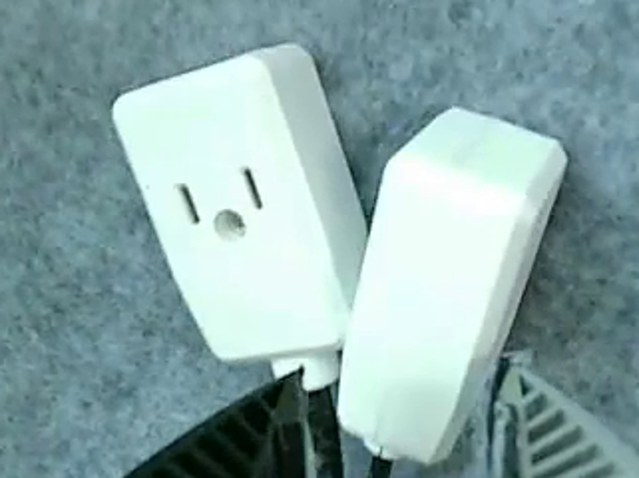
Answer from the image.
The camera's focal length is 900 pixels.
The camera sees point (154,271) at a depth of 17.9 cm.
Point (413,419) appears at a camera distance of 13.5 cm.
The distance between the lens and point (363,192) is 15.6 cm.
Measured from the camera, point (48,329) is 19.5 cm away.
Relative to the camera, point (124,188) sits at a depth of 17.5 cm.
Measured point to point, point (124,188) and point (74,130) are 1.5 cm apart.
